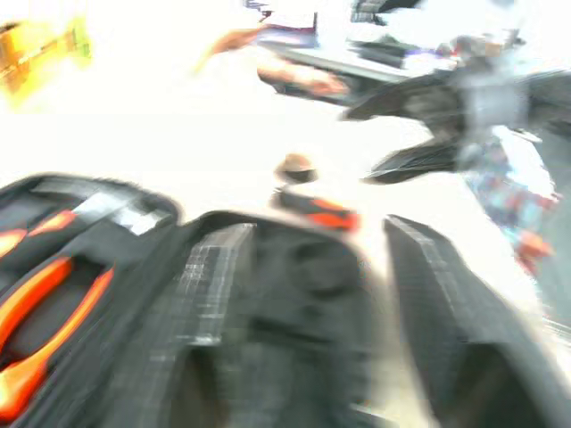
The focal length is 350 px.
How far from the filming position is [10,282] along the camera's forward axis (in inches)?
7.77

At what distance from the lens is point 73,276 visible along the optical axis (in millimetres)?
220

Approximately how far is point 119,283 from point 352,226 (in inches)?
8.39

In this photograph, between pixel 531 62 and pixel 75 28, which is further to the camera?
pixel 75 28

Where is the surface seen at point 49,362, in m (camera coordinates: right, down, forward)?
(-0.115, 0.072, 0.168)

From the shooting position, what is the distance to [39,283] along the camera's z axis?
0.202 meters

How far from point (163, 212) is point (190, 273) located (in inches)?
8.62

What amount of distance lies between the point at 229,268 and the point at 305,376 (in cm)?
14.8

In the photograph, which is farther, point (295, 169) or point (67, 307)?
point (295, 169)

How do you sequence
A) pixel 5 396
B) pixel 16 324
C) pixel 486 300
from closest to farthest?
pixel 486 300 < pixel 5 396 < pixel 16 324

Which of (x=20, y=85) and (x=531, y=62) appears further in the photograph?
(x=20, y=85)

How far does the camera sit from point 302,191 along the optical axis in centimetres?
38.9

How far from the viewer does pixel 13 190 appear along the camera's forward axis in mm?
254

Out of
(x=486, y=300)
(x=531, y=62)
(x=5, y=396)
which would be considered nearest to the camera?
(x=486, y=300)

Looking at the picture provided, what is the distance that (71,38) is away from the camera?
1.542 feet

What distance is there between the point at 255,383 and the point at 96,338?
0.282 ft

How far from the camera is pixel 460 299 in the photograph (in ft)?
0.207

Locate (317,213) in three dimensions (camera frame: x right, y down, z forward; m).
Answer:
(0.030, -0.001, 0.343)

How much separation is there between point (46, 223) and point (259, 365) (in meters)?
0.173

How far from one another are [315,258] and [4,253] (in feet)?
0.663

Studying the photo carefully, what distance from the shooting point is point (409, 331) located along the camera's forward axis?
0.073m

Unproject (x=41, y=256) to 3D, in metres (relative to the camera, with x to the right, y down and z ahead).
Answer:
(-0.151, 0.026, 0.214)

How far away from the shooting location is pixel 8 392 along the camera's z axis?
155 mm
